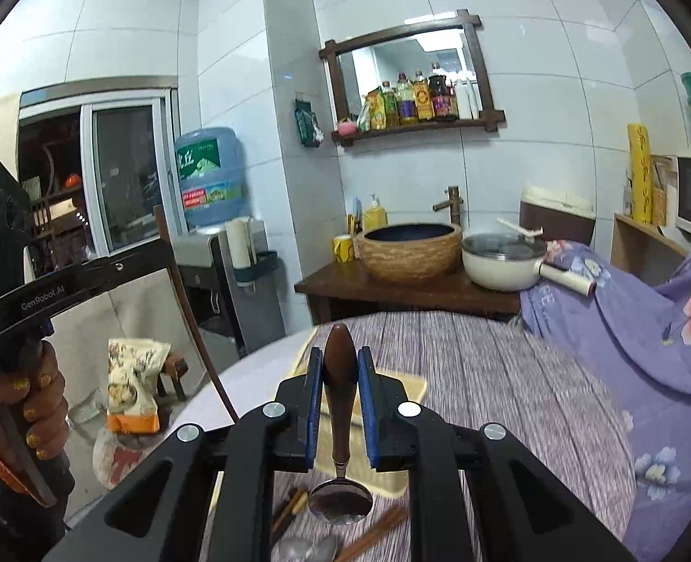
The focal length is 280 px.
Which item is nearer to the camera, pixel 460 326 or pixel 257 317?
pixel 460 326

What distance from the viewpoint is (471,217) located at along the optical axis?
1096mm

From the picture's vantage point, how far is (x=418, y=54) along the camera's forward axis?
0.914 meters

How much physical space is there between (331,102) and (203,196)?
29.90 inches

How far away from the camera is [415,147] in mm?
1101

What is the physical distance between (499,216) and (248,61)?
123.4 cm

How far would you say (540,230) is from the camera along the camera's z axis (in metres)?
0.684

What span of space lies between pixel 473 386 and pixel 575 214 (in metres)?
0.713

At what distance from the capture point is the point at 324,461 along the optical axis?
0.314m

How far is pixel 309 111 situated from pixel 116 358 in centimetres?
113.8

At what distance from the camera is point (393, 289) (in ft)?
2.936

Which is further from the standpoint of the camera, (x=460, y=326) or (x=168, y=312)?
(x=168, y=312)

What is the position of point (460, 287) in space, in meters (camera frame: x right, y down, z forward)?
(0.353, 0.020, 0.823)

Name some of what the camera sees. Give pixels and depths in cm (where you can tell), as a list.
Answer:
- water bottle (208, 178)
- desk (523, 399): 36.7 cm
- spoon (340, 445)

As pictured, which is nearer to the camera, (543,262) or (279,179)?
(543,262)

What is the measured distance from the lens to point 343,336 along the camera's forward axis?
0.412 ft

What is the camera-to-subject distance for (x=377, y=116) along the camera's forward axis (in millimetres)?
1043

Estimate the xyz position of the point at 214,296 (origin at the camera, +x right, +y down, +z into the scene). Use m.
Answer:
(-0.517, 0.061, 1.037)
